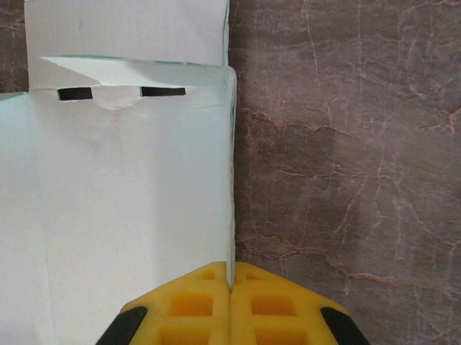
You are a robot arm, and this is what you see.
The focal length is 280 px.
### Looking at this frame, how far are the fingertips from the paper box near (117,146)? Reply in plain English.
Right now, the paper box near (117,146) is 7.8cm from the gripper tips.

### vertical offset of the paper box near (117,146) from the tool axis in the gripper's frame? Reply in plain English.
For the arm to point straight at the paper box near (117,146), its up/down shift in the gripper frame is 2.6cm up.

